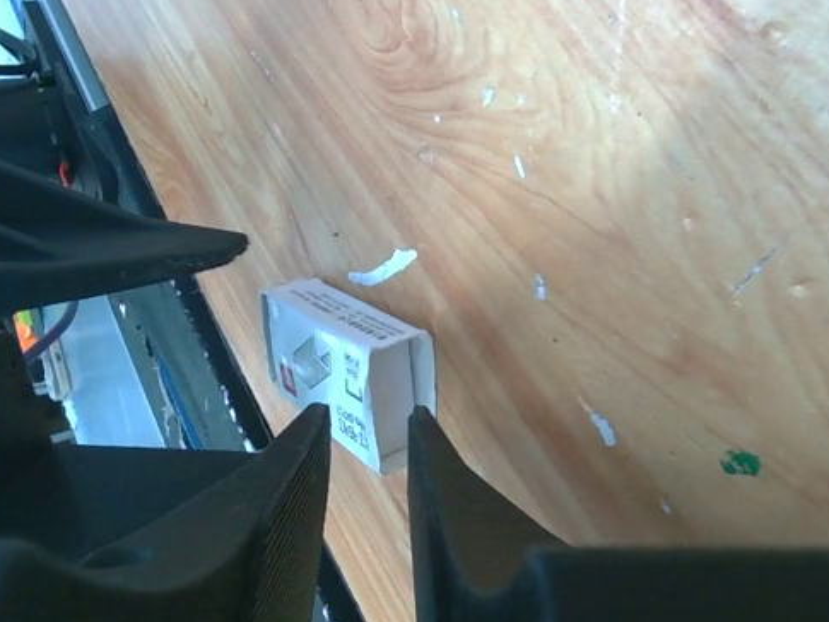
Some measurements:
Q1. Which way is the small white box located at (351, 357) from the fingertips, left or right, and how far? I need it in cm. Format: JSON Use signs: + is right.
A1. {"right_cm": -0.4}

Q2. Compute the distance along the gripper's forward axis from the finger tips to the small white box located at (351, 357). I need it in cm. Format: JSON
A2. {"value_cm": 1.7}

